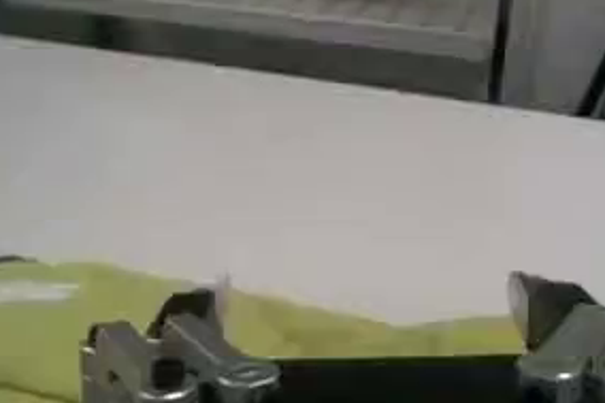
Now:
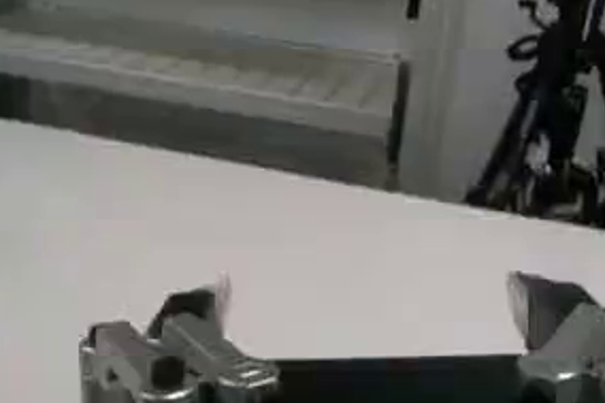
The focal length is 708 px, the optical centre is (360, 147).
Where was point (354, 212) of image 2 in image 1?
[467, 131]
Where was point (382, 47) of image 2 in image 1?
out of view
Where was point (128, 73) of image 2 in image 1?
[224, 8]
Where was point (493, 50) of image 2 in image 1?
out of view
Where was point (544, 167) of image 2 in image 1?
out of view
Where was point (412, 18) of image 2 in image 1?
out of view
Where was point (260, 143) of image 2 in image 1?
[354, 75]
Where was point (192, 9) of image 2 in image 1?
out of view
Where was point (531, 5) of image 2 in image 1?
out of view
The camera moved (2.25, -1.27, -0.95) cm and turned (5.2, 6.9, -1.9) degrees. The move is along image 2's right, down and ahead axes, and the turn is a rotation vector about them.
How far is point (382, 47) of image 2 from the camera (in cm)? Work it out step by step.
Match in image 1: out of view, so can't triangulate
Depth ≈ 144.0 cm
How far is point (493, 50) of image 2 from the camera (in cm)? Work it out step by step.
Match in image 1: out of view, so can't triangulate
Depth ≈ 149.2 cm
